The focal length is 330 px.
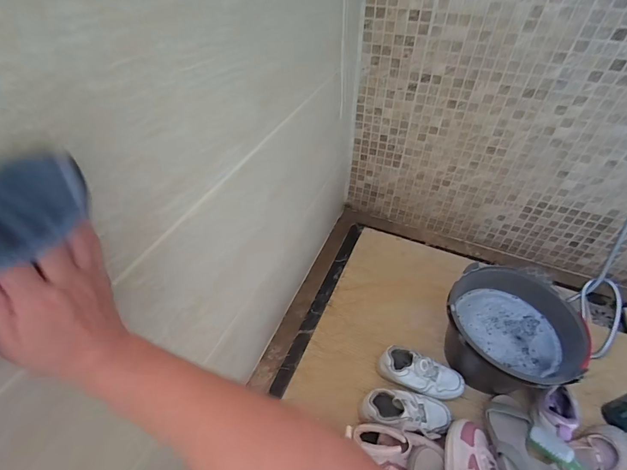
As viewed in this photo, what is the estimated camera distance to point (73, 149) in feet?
0.881

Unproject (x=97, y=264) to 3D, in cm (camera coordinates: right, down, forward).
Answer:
(-19.5, 2.6, 29.5)

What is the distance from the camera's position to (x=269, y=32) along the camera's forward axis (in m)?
0.487

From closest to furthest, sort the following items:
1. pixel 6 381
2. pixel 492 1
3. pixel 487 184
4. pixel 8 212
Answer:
pixel 8 212 → pixel 6 381 → pixel 492 1 → pixel 487 184

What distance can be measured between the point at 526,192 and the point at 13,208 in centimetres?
113.5

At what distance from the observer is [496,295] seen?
2.755 ft

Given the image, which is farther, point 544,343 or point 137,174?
point 544,343

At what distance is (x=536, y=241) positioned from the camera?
3.546ft

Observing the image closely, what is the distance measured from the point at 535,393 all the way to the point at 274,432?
0.769 metres

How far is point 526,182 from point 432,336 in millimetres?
524

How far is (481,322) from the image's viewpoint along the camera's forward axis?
0.790m

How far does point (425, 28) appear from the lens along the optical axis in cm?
79.7

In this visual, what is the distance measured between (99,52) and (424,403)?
830 mm

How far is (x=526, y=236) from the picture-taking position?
1.080 m

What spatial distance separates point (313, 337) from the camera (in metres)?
0.898

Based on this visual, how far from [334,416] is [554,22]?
3.257 feet

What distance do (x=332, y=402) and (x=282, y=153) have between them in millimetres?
580

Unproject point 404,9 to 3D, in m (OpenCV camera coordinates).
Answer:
(0.218, -0.541, 0.784)

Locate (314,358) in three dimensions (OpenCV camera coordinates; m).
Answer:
(0.002, 0.322, 0.848)

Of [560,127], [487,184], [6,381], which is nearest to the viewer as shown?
[6,381]

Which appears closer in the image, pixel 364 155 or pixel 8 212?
pixel 8 212

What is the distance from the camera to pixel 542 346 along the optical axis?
74.9cm

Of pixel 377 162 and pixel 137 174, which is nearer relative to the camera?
pixel 137 174
